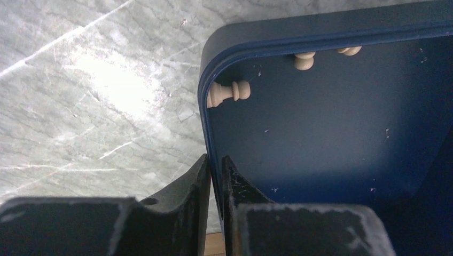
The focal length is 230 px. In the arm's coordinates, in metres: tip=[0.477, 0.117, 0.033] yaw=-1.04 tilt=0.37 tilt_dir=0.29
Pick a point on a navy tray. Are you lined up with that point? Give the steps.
Navy tray: pixel (320, 31)
Going straight down, the gripper lands at: (214, 137)
Offset right in the image ≈ 0.046 m
Offset up in the image ≈ 0.076 m
Image right, in the arm's axes = (cos(yaw), sin(yaw)) = (cos(-1.04), sin(-1.04)) = (0.506, -0.862)
Image up, in the arm's axes = (-sin(yaw), cos(yaw)) = (0.862, 0.506)
Move = offset right × image right + offset up × image up = 0.046 × (0.506, -0.862) + 0.076 × (0.862, 0.506) = (0.089, -0.001) m
Goal = tip + move = (0.477, 0.117) + (0.089, -0.001) = (0.566, 0.116) m
Distance to move = √(0.089² + (-0.001)²) = 0.089 m
Lined up (within 0.02 m)? 0.089 ≥ 0.02, so no
